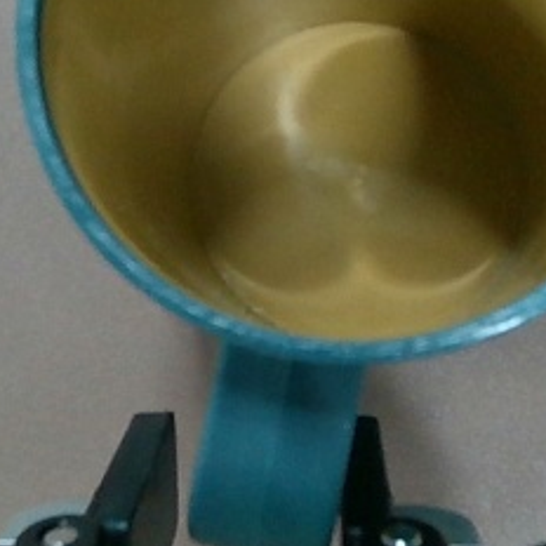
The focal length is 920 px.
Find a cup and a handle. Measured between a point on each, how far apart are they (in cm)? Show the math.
Cup: at (365, 24), depth ≈ 19.5 cm
Handle: at (278, 436), depth ≈ 12.7 cm
Gap in the image plane ≈ 6.9 cm
Depth gap = 19.5 − 12.7 = 6.8 cm
Total distance = √(gap in the image plane² + depth gap²) = √(6.9² + 6.8²) = 9.7 cm
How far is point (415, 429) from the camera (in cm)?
18.7
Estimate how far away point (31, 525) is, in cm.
12.1
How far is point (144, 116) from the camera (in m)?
0.154
